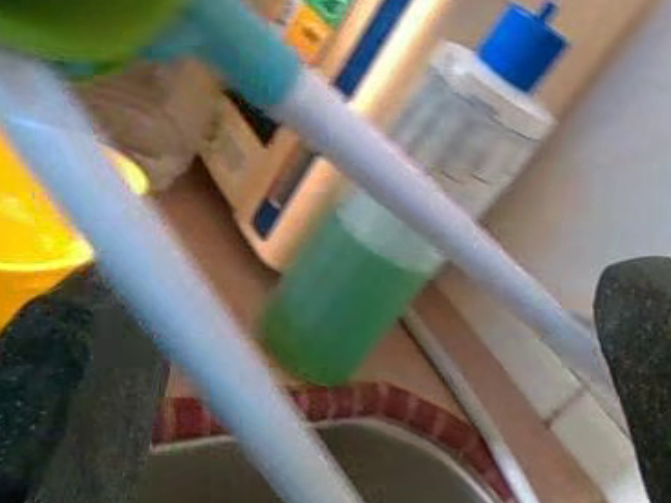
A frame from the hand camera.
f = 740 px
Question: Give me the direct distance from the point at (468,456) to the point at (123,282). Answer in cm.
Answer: 36.7 cm

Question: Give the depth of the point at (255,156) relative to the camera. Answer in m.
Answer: 0.400 m

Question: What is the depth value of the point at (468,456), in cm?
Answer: 40.4 cm

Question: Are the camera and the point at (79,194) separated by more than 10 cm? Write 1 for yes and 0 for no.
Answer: 0

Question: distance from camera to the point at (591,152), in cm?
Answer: 45.9 cm

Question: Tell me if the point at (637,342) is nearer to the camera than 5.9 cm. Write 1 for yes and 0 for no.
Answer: 0

